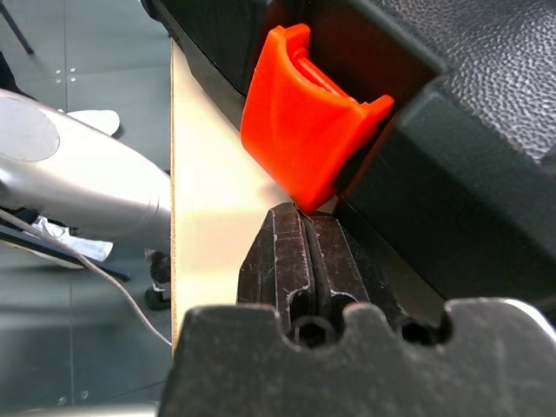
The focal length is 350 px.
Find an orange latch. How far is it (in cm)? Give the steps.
Location: (307, 148)
Edge pixels: (253, 74), (350, 156)
Apparent size = sqrt((350 - 253)^2 + (156 - 74)^2) = 127 px
Physical size ≈ 3.0 cm
Distance from the camera = focal length * physical size / apparent size = 350 * 3.0 / 127 = 8.3 cm
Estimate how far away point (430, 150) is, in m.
0.060
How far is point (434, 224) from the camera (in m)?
0.065
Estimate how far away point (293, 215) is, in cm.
9.1
